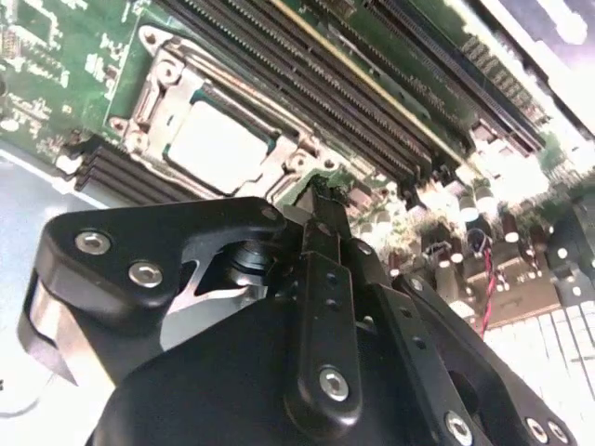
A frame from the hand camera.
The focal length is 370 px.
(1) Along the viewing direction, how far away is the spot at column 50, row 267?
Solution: 6.6 centimetres
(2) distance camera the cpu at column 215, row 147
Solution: 17.6 centimetres
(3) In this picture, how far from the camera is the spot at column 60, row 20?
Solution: 15.3 centimetres
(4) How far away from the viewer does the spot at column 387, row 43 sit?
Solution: 13.4 centimetres
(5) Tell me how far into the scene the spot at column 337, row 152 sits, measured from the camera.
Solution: 17.4 centimetres
